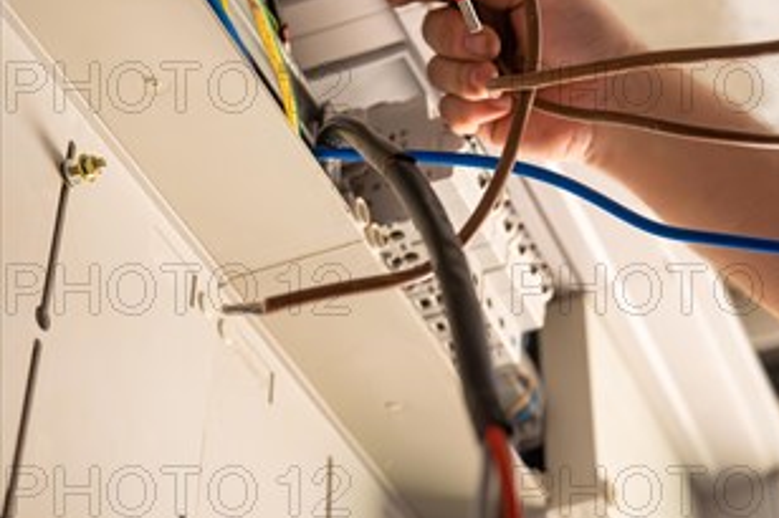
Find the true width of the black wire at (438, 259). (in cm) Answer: 1.2
